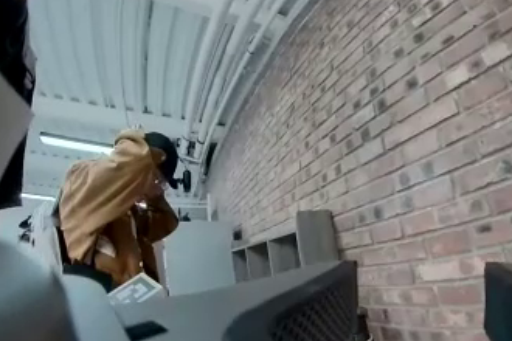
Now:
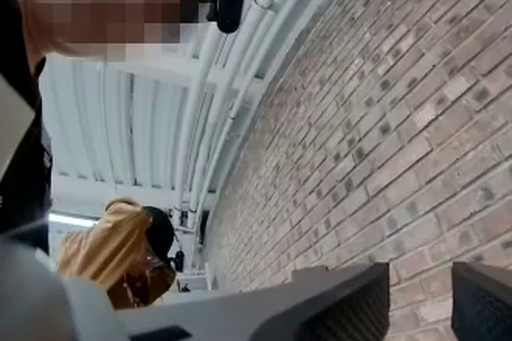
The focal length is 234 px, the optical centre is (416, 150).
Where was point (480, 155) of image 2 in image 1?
[507, 127]
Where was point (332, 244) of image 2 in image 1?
[340, 190]
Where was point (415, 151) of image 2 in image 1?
[440, 110]
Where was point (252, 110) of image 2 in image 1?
[271, 47]
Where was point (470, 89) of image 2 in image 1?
[510, 57]
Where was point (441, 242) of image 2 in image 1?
[452, 206]
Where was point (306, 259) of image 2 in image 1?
[311, 202]
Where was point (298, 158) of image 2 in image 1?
[315, 101]
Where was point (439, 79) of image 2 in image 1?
[478, 41]
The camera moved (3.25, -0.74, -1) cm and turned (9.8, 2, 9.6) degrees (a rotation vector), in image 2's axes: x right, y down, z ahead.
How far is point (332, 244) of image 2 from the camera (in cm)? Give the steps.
Match in image 1: (340, 190)
Lens distortion: too large to triangulate
Estimated depth ≈ 70.8 cm
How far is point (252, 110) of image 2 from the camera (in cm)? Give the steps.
Match in image 1: (271, 47)
Lens distortion: too large to triangulate
Estimated depth ≈ 155.3 cm
